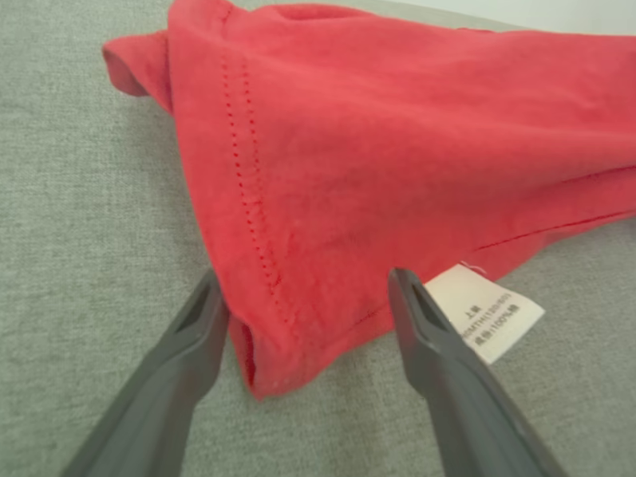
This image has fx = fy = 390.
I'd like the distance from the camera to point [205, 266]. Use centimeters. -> It's roughly 12.1 cm from the lens.
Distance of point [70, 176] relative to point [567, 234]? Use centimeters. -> I'd say 18.9 cm.
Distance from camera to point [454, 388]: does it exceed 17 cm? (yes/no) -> No.
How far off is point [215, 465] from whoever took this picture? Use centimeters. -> Approximately 9.1 cm.
